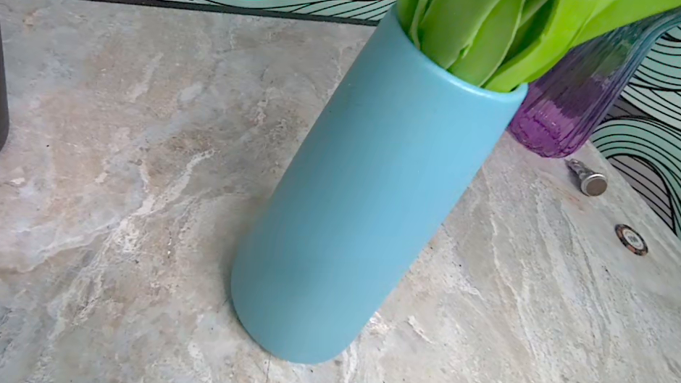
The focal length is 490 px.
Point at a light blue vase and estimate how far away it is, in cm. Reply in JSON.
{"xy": [398, 144], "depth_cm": 22.0}
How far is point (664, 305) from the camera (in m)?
0.53
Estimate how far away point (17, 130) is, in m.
0.37
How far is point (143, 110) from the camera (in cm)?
43.4
